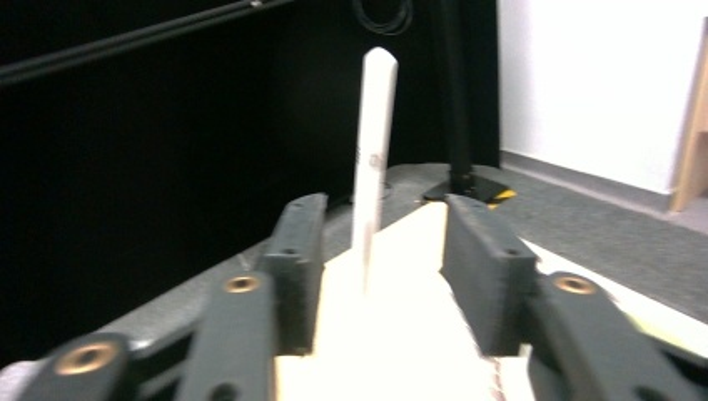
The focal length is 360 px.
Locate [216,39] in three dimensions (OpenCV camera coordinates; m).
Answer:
(-0.456, -0.537, 1.205)

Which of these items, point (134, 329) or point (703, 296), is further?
point (134, 329)

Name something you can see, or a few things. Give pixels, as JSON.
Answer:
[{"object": "stick", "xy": [373, 151]}]

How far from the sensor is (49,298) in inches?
50.56

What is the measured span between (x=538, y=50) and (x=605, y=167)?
0.545 meters

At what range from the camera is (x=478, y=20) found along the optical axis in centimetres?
128.6

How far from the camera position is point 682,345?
31.0 cm

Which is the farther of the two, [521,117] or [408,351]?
[521,117]

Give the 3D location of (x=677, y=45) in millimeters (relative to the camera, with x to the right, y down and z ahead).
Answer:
(978, -465, 1089)

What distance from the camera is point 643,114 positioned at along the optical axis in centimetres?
124.6

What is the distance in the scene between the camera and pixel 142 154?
123.9 cm

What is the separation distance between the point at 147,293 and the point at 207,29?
1.047 meters

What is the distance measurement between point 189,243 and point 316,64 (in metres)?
0.877

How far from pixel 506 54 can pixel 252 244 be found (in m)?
1.422

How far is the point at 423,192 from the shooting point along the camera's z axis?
1820 mm

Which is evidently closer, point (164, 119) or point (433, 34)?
point (164, 119)

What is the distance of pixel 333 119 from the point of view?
156.1cm

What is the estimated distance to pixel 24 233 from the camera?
45.90 inches
